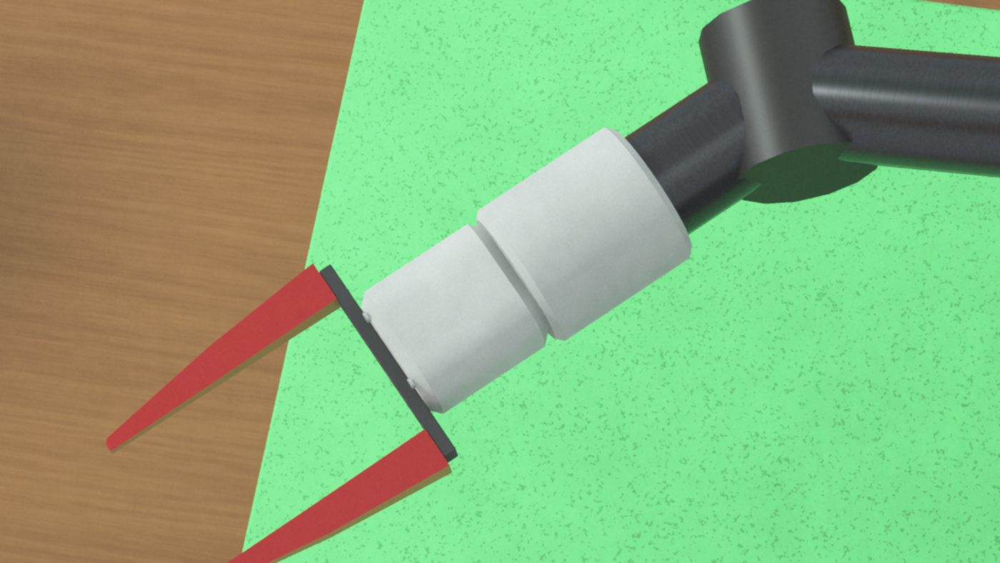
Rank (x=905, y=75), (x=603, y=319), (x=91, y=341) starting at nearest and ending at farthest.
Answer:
(x=905, y=75), (x=603, y=319), (x=91, y=341)

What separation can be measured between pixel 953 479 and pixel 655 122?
329 mm

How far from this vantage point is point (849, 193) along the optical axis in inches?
75.99

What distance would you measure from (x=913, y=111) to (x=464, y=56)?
1.434 ft

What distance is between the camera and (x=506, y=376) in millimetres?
1929

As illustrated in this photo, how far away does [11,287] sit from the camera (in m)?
2.97

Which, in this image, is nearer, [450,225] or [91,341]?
[450,225]

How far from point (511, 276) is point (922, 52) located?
19.3 cm

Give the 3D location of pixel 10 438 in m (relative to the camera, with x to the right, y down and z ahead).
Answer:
(-0.368, 0.118, 2.934)

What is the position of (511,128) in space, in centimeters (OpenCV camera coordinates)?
(0.6, -7.7, 196.9)

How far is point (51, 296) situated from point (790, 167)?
4.647 ft

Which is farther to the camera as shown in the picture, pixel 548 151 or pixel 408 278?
pixel 548 151

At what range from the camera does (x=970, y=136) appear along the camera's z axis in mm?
1581

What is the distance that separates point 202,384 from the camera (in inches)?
64.18

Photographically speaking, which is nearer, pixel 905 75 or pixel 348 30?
pixel 905 75

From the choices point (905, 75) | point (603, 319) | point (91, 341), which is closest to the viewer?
point (905, 75)

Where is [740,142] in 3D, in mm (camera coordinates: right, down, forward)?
(100, -58, 1622)

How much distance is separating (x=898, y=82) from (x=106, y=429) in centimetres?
141.5

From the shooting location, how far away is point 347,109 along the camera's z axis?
198.7 centimetres

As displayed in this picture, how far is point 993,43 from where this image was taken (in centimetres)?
194.2

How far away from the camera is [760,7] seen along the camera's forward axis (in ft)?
5.34

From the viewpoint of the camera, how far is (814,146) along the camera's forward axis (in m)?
1.61

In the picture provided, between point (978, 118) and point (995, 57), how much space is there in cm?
3.3
